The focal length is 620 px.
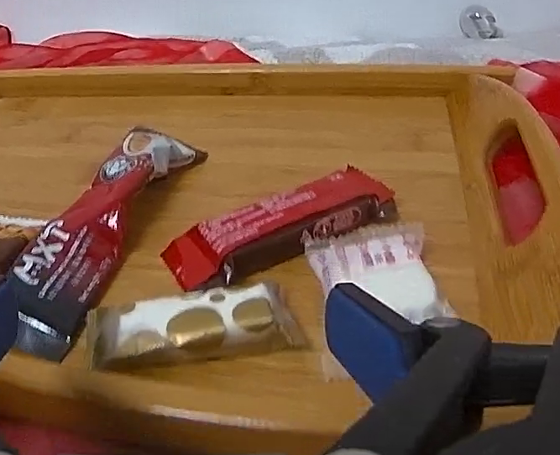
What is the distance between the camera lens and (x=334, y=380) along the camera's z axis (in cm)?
18.4

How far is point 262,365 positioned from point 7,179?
185 millimetres

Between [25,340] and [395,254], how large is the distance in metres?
0.125

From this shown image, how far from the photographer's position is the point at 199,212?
26.8 centimetres

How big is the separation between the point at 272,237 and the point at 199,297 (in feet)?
0.131

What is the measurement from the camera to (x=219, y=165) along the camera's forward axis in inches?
11.81

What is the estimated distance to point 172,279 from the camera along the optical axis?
0.231 meters

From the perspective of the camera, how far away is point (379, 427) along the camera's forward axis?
7.1 centimetres

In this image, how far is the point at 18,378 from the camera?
16.9 cm

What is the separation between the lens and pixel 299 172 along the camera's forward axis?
290mm

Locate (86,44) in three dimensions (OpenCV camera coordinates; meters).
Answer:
(-0.162, -0.154, 0.494)

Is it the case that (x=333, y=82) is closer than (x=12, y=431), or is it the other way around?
(x=12, y=431)

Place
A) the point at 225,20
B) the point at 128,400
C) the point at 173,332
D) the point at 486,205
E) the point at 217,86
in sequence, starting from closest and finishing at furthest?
1. the point at 128,400
2. the point at 173,332
3. the point at 486,205
4. the point at 217,86
5. the point at 225,20

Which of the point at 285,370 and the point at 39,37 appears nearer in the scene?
the point at 285,370

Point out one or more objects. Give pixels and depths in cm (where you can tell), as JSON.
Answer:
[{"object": "gold-dotted packet", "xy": [198, 326], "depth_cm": 19.0}, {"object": "wooden tray", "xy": [475, 106], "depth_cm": 30.8}, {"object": "white-pink candy", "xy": [374, 274]}, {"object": "long red MXT stick", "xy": [97, 240], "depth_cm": 23.3}, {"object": "red chocolate bar", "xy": [282, 227], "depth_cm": 22.9}]

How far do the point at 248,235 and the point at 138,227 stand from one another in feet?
0.192

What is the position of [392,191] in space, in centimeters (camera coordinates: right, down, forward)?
(4.7, -1.4, 25.6)

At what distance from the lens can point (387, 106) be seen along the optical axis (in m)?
0.342
